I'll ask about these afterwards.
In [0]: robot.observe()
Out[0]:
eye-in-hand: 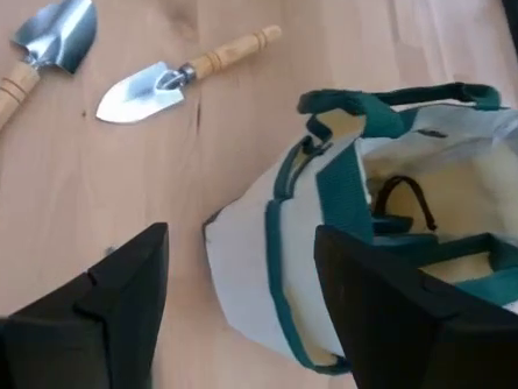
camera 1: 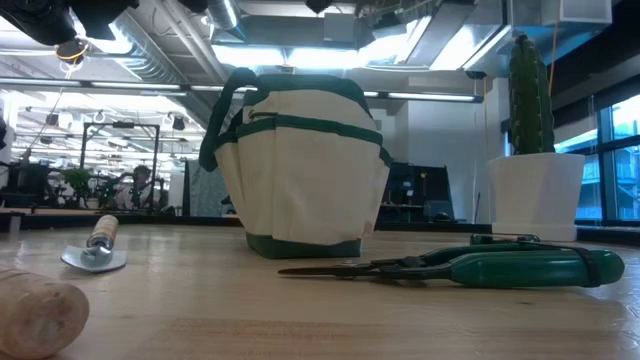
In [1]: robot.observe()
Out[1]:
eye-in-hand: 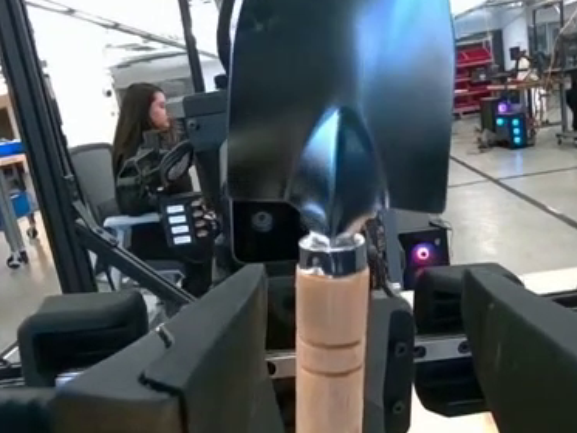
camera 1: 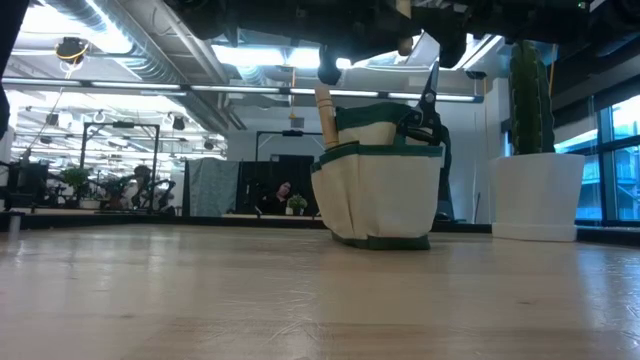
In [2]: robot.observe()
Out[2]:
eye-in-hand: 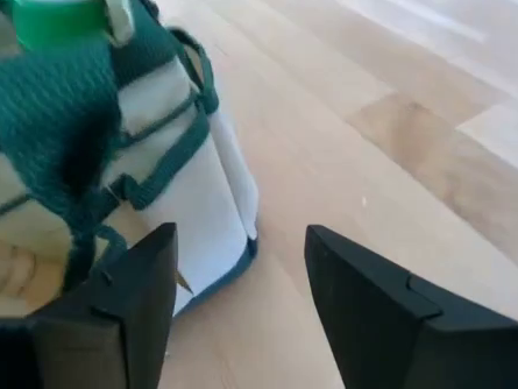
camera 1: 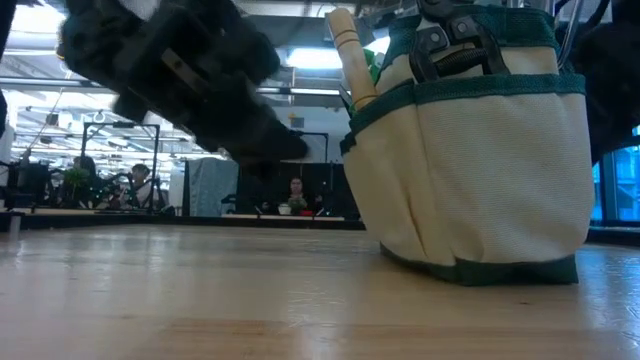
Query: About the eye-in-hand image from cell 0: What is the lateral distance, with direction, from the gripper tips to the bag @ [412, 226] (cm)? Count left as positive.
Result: -15.2
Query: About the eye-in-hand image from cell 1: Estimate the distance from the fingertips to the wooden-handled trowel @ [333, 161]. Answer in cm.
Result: 2.9
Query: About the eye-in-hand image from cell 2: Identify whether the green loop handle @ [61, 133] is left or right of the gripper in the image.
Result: left
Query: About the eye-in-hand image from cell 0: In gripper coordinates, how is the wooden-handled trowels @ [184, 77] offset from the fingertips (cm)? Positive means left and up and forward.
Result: 3.2, 2.4, 21.6
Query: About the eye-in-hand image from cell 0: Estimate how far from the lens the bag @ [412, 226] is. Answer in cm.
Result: 30.5
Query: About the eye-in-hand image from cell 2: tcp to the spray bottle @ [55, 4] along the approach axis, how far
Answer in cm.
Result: 3.3
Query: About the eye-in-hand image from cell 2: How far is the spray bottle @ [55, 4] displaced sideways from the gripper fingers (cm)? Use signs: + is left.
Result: 5.9
